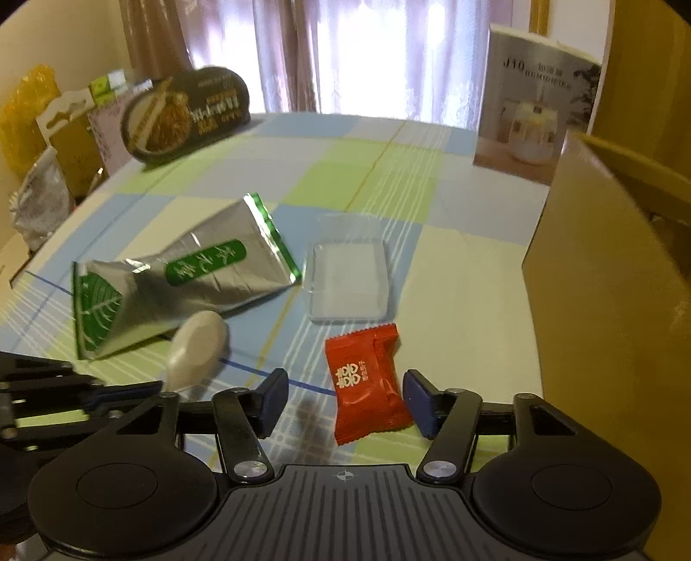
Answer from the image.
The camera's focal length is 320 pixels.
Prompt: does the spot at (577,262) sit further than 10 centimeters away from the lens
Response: yes

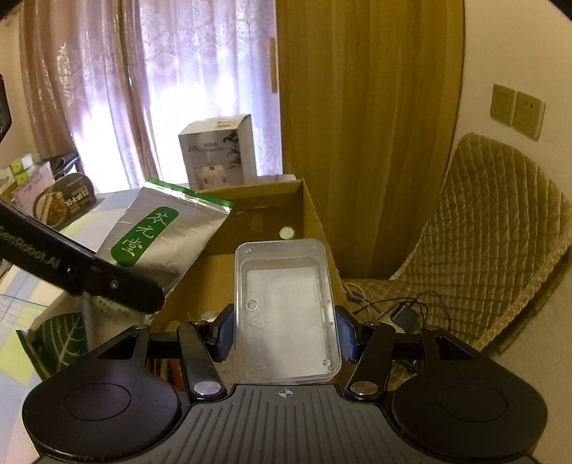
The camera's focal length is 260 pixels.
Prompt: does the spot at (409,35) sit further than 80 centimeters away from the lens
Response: no

